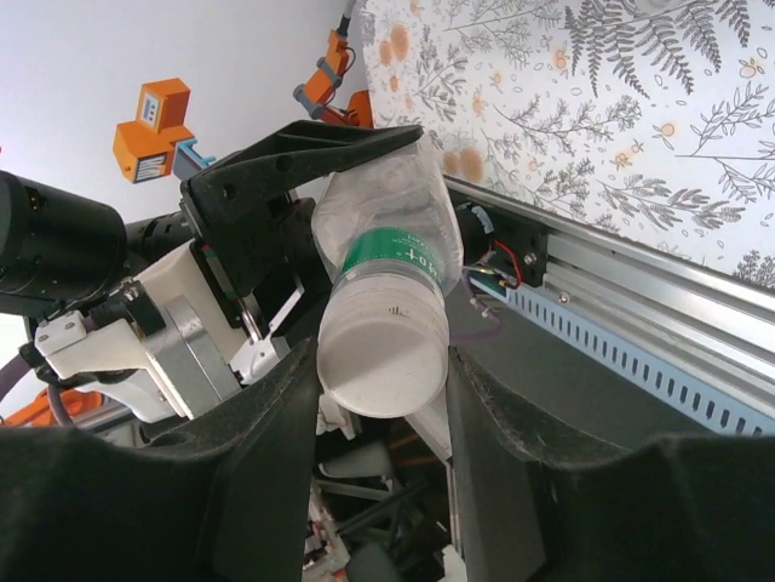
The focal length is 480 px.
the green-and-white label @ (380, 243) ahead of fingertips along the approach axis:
0.043 m
